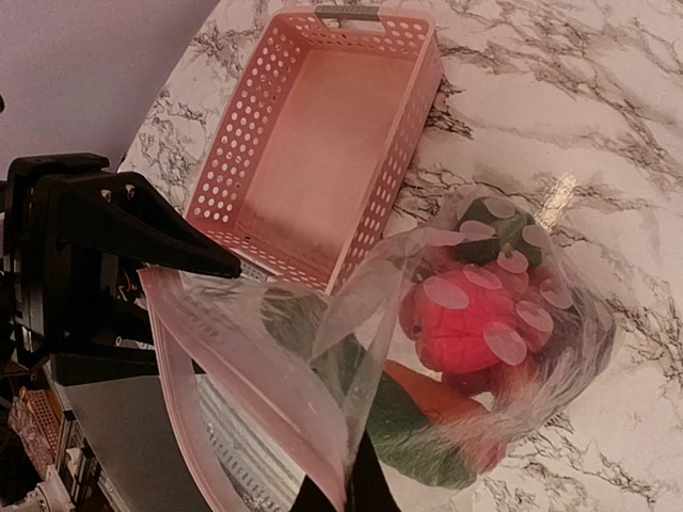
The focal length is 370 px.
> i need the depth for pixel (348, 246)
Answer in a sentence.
The distance between the lens and pixel (348, 246) is 30.6 centimeters.
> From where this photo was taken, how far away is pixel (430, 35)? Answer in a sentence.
Pixel (430, 35) appears at a camera distance of 28.3 centimeters.
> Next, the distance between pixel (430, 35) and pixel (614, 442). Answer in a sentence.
A straight line from pixel (430, 35) to pixel (614, 442) would be 41.7 centimeters long.
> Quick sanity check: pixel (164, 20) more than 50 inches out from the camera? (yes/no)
no
